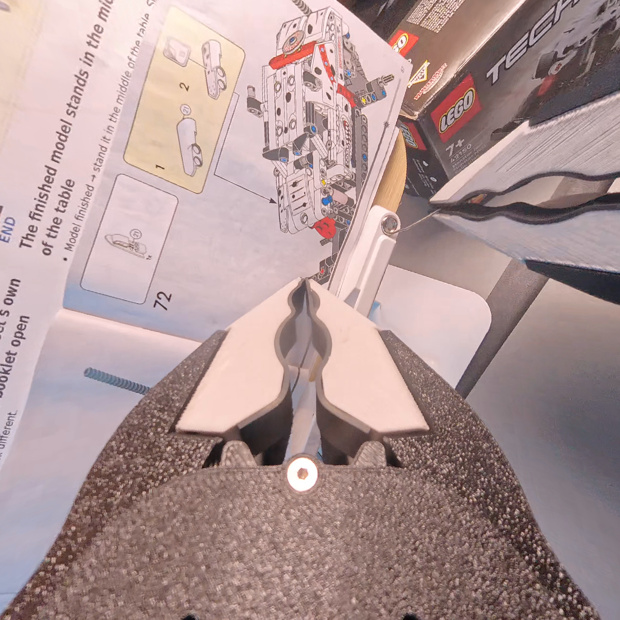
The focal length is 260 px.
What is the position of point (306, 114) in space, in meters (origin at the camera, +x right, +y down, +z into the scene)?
(-0.002, -0.093, 0.123)

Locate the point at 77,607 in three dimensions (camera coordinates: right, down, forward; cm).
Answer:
(-3.3, 4.3, 3.7)

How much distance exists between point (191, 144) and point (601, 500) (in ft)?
1.081

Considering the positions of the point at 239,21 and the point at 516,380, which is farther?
the point at 516,380

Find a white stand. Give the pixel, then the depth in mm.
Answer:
[365, 265], 142 mm

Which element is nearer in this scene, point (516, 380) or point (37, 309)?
point (37, 309)

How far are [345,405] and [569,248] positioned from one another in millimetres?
118

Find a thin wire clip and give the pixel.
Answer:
(303, 362)

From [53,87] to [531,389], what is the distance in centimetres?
33.7

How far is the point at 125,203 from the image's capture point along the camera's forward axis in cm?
11.0

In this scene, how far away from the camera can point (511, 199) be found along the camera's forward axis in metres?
0.255

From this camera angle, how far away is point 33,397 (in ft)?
0.385

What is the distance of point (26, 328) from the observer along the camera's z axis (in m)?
0.112

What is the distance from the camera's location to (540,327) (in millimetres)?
220

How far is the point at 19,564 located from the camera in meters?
0.131

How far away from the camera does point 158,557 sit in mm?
42

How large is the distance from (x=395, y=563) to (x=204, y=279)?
11.9 centimetres

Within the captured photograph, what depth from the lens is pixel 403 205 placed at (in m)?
0.333

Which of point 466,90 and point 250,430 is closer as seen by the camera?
point 250,430
